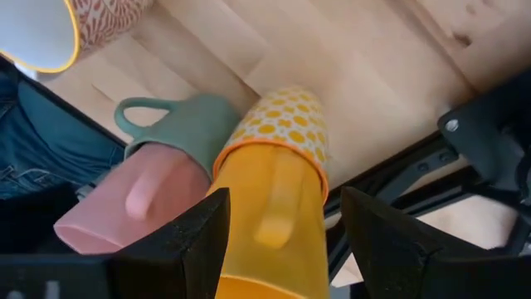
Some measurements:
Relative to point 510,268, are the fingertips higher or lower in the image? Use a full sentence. In the image, the fingertips appear higher than point 510,268.
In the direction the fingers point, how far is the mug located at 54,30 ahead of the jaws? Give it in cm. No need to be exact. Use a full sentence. Along the gripper's pointing direction, the mug located at 54,30 lies ahead of the fingertips by 9 centimetres.
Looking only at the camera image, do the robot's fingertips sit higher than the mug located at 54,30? No.
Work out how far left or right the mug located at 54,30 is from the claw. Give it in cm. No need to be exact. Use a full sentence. The lateral move that lines the hand up with the mug located at 54,30 is 14 centimetres to the left.
